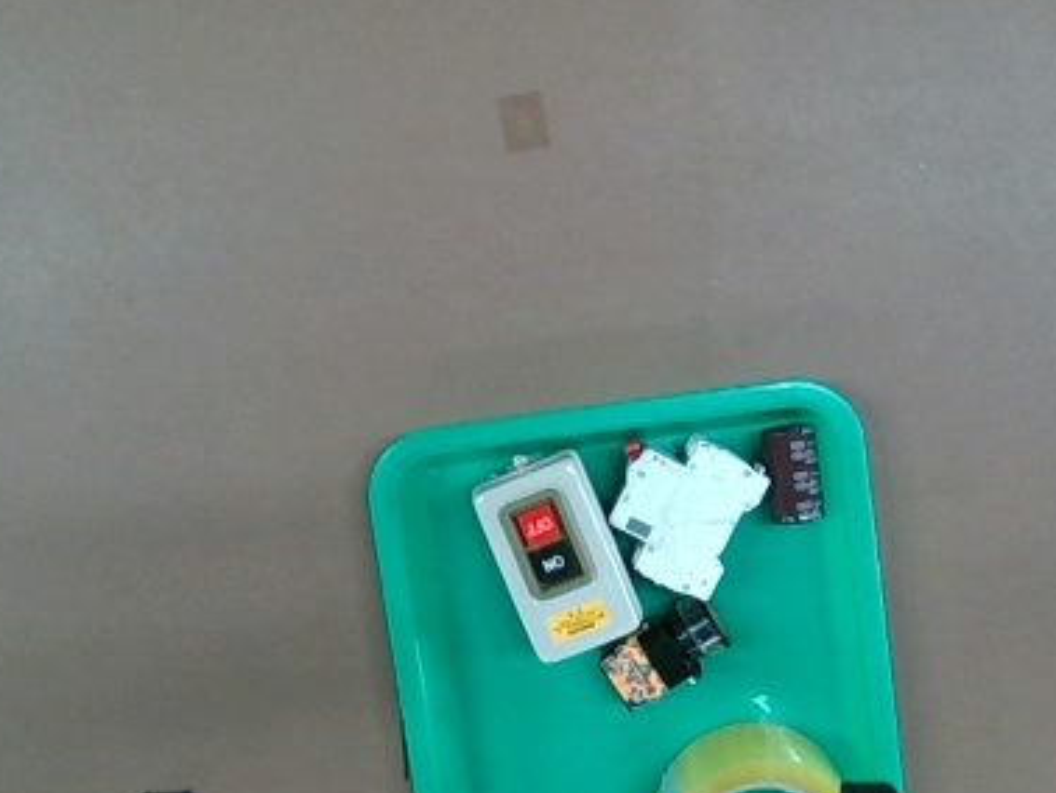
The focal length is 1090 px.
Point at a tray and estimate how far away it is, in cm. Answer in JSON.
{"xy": [537, 772], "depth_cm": 61.1}
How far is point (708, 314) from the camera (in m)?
0.587
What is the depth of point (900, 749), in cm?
61.0
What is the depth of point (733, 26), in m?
0.572
